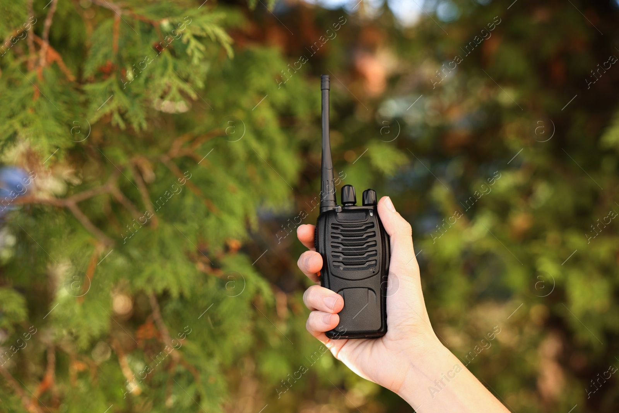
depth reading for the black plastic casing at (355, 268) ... 0.50m.
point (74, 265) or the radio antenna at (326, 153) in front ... The radio antenna at (326, 153).
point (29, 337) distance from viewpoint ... 0.71m.
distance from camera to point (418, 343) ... 0.51m.
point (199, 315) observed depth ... 0.71m.
